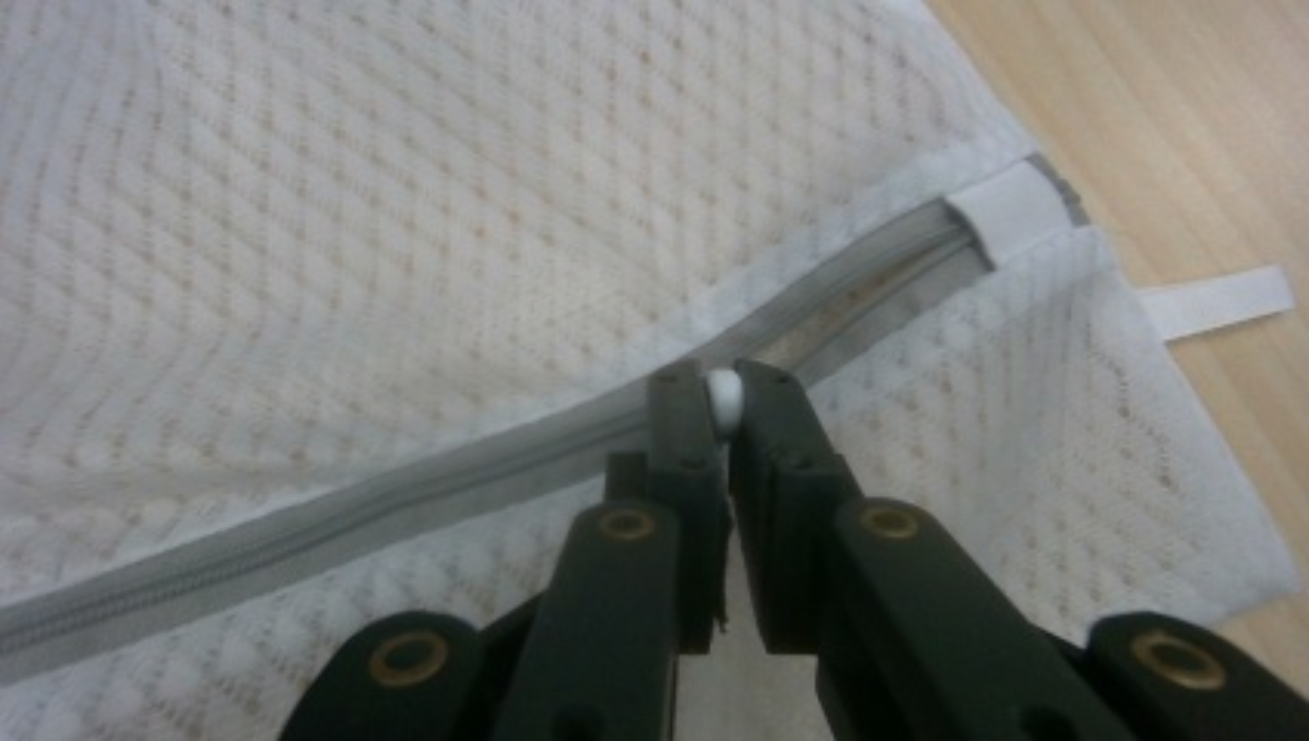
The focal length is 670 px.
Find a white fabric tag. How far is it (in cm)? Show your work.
Position in the image: (1011, 208)
Edges: (977, 230), (1055, 186)
Span in pixels = √((1055 - 977)² + (230 - 186)²) = 90 px
Actual span ≈ 1.8 cm
Distance from the camera = focal length · actual span / span in pixels = 670 · 1.8 / 90 = 13.4 cm
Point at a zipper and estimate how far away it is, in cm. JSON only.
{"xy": [242, 563], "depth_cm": 11.3}
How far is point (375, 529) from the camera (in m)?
0.116
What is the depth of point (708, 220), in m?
0.133
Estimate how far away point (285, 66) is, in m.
0.130
